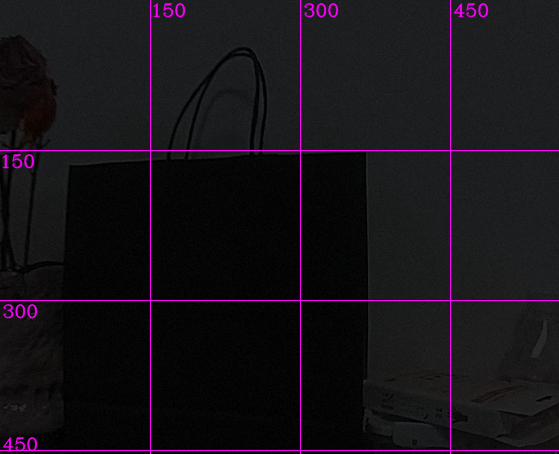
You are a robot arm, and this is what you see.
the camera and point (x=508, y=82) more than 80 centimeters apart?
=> no
